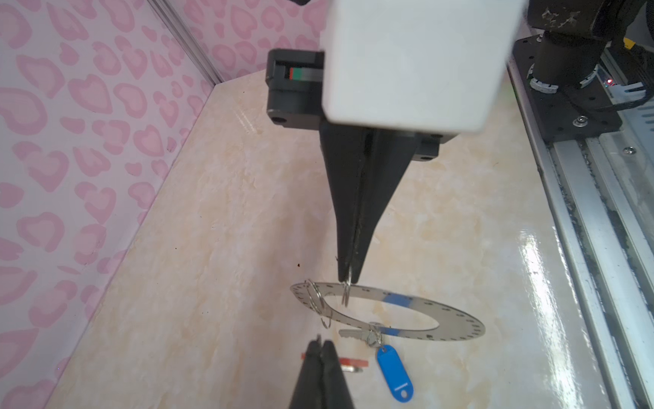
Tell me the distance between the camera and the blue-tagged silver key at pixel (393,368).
About 25.1 cm

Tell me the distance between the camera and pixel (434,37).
About 4.1 cm

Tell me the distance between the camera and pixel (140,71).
About 59.7 cm

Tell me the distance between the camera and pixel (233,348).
About 32.8 cm

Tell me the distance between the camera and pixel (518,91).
About 38.1 cm

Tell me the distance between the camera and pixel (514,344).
About 24.0 cm

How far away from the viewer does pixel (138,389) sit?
About 34.5 cm

